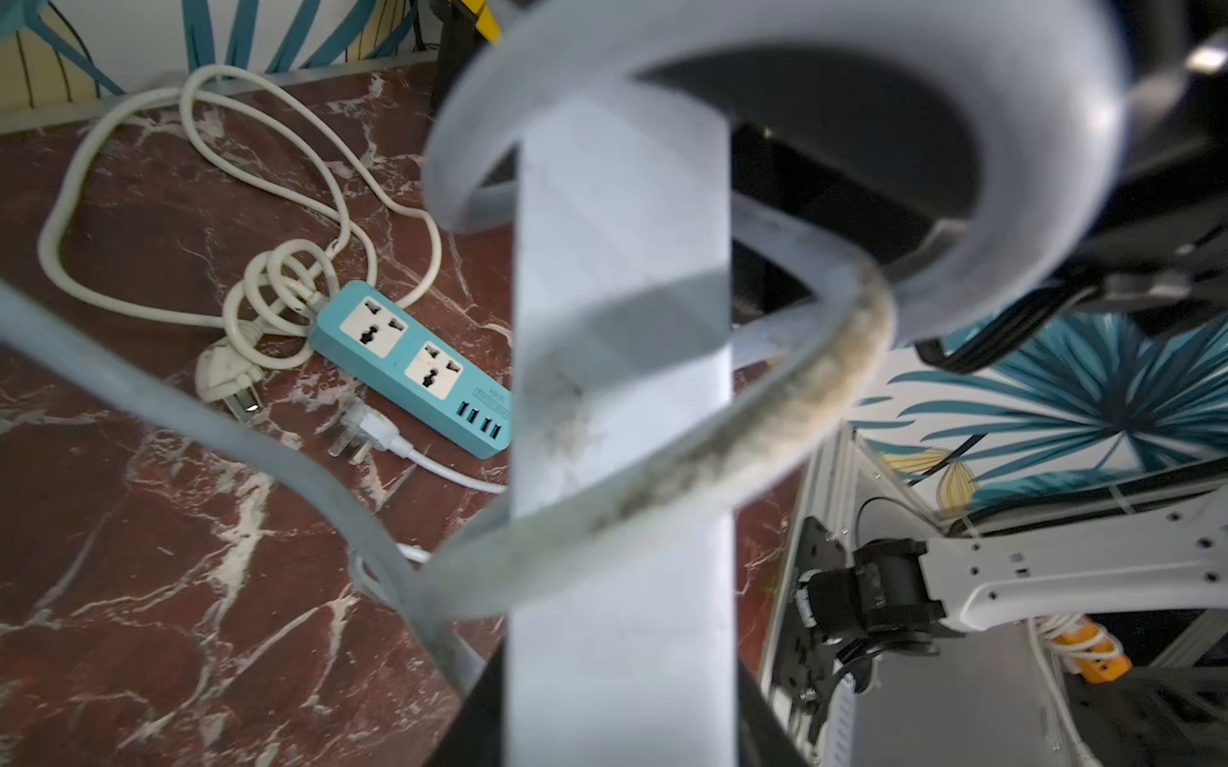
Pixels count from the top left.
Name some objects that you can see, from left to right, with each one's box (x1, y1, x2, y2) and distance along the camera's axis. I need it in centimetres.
- white power plug: [194, 321, 264, 422]; 27.2 cm
- blue power strip: [309, 281, 511, 460]; 30.5 cm
- white power plug: [328, 401, 507, 494]; 30.3 cm
- orange power strip: [1051, 617, 1132, 683]; 65.4 cm

